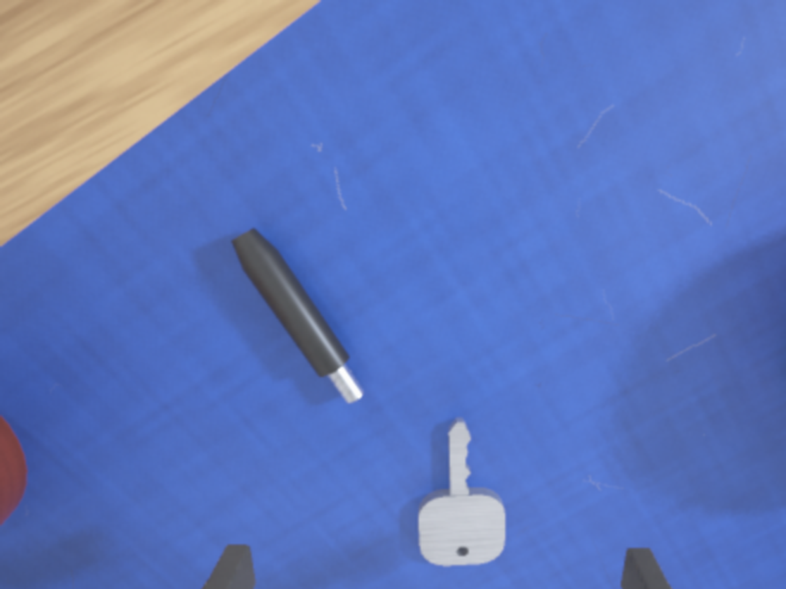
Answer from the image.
Straight-line range from the fingertips to the point at (x=633, y=159): 11 centimetres.
Relative to the jaws, the side-to-side position of the plug located at (x=295, y=310) is 3 centimetres to the left.
Moving straight along its axis, the tool tip reaches the level of the plug located at (x=295, y=310) after 2 centimetres.
Relative to the end effector, the point at (x=495, y=400) falls on the right.
Straight-line range from the fingertips to the key located at (x=461, y=514): 3 centimetres.
